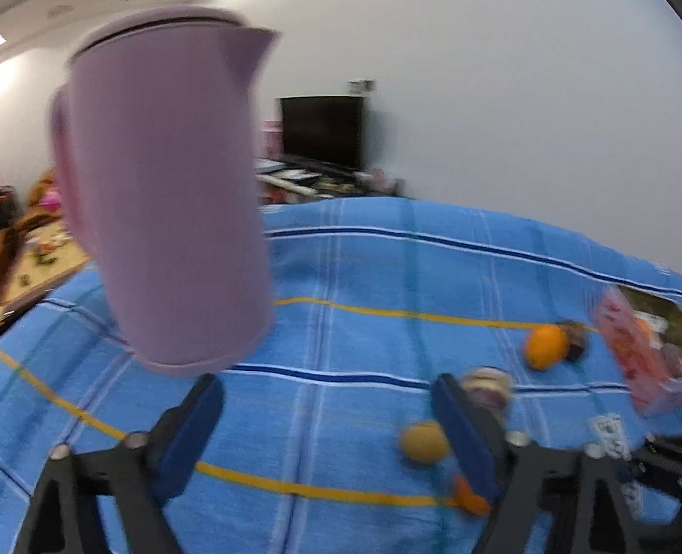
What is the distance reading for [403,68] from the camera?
1.304 m

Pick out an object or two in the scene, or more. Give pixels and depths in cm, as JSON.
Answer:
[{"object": "lilac jug", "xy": [164, 198], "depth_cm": 13.0}]

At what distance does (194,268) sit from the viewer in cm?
15.6

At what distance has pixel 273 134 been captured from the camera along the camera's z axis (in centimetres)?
206.3

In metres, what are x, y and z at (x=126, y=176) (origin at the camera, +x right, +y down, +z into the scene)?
(-0.106, -0.053, 0.116)

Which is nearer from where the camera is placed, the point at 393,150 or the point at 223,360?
the point at 223,360

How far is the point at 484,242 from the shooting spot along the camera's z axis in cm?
28.6

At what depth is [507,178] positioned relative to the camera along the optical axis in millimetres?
1186

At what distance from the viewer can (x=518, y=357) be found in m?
0.211

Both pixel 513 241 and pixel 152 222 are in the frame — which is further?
pixel 513 241

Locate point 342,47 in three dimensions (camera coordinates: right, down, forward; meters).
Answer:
(0.030, -1.449, 1.477)

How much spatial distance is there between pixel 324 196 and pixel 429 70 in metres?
0.892

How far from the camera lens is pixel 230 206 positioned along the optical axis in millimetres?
160

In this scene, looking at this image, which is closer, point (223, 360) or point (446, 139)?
point (223, 360)

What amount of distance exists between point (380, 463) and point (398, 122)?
167.0cm

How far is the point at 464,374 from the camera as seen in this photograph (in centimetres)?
19.5

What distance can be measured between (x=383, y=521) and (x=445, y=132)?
1560mm

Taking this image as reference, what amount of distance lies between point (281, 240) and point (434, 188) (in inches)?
54.71
